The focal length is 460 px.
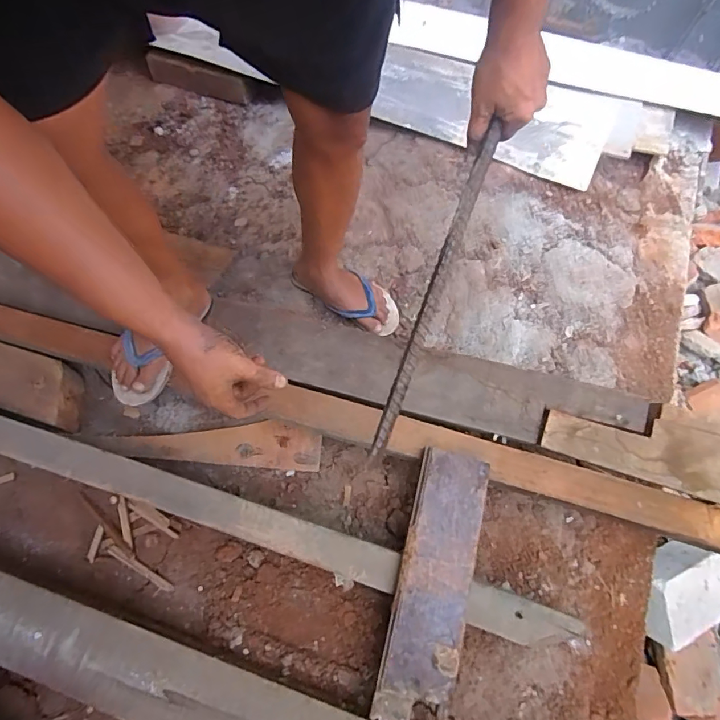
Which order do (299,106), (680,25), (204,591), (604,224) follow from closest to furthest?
(299,106), (204,591), (604,224), (680,25)

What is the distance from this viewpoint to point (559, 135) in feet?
3.878

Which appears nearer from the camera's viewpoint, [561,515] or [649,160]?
[561,515]

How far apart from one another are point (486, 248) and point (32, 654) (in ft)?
3.718

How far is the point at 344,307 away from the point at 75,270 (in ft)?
2.151

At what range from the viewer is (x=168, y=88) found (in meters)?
1.444

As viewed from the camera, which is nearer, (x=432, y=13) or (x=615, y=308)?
(x=615, y=308)

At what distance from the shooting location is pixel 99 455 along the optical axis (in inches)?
30.87

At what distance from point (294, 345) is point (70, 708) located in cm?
72.7

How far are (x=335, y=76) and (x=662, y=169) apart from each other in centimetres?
110.1

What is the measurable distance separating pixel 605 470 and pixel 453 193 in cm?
74.4

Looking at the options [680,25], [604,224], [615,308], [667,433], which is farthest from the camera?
[680,25]

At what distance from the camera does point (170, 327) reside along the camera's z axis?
414mm

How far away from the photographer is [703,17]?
1272 millimetres

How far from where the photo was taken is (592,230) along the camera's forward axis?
113.2cm

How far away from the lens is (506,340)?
39.24 inches

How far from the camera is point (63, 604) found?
74.6 cm

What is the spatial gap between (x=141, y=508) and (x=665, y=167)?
60.81 inches

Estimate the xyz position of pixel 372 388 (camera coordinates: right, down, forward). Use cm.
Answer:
(2.2, 5.0, 79.3)

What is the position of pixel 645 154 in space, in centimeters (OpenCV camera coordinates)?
(77.7, -56.1, 124.2)

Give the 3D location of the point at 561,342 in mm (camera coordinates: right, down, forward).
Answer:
(449, -40, 1013)

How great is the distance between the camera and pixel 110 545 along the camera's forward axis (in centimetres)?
86.0

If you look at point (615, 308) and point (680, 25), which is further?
point (680, 25)
